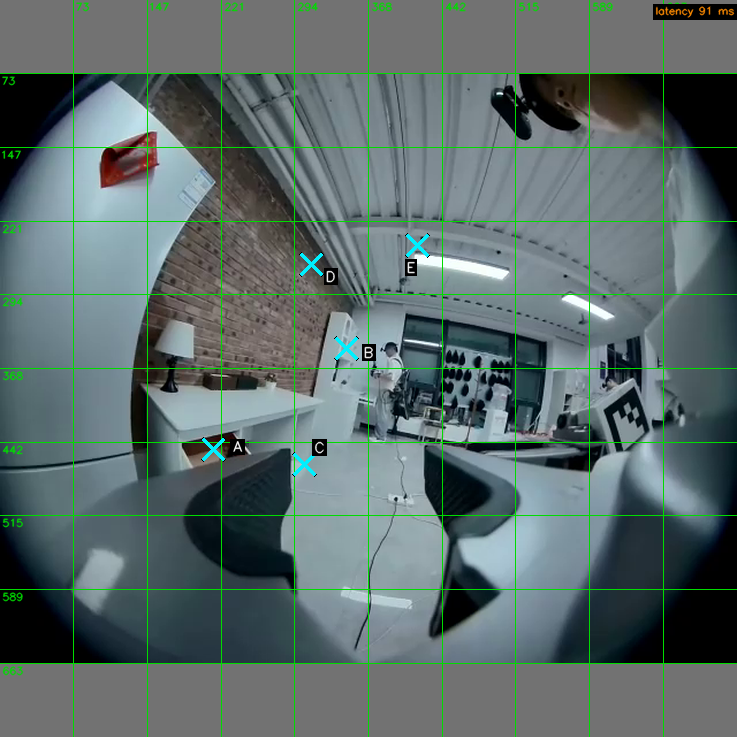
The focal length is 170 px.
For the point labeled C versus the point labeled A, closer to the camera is the point labeled A.
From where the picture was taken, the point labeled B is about 280 cm away.
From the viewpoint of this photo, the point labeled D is 190 cm away.
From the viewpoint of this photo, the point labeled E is 210 cm away.
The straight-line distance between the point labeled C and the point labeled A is 104 cm.
